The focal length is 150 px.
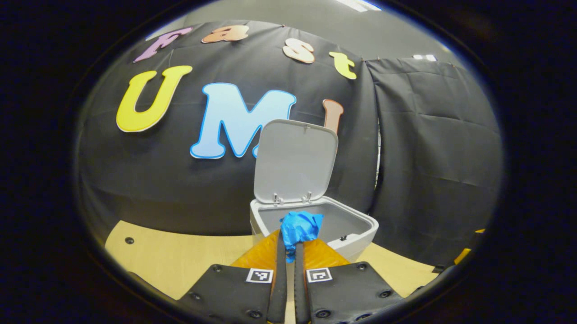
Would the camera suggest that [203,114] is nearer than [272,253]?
No

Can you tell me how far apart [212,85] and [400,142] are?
908 millimetres

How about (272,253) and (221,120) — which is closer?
(272,253)

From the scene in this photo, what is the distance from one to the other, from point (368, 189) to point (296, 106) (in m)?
0.633

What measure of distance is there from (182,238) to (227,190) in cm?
32.7

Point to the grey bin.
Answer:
(356, 234)

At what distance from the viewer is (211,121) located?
438mm

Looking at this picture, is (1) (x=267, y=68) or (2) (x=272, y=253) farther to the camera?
(1) (x=267, y=68)

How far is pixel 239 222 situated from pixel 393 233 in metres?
0.915

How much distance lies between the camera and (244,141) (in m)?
0.509

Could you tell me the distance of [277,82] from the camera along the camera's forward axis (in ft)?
1.704

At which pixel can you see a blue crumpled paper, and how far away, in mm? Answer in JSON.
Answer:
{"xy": [299, 227], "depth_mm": 119}

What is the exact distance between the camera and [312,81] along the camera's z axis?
525 millimetres

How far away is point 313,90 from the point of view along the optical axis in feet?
1.763

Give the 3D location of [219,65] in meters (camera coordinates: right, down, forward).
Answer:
(-0.273, -0.456, 0.386)

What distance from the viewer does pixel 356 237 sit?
0.183 meters

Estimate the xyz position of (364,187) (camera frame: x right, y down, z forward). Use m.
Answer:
(0.427, 0.138, 0.720)

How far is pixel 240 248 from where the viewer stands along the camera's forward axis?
437 millimetres

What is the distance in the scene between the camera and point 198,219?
0.461 meters
